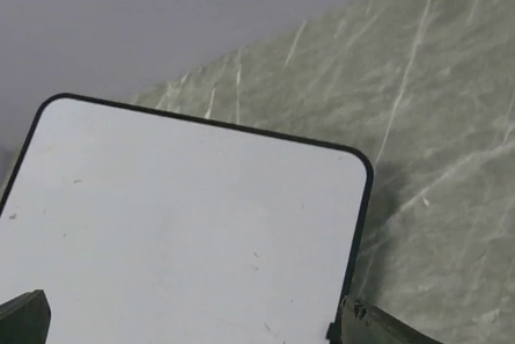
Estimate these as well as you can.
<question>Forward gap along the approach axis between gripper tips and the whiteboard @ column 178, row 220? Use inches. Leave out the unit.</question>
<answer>7.6</answer>
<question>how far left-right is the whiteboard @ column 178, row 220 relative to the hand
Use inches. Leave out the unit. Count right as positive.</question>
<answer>-0.8</answer>
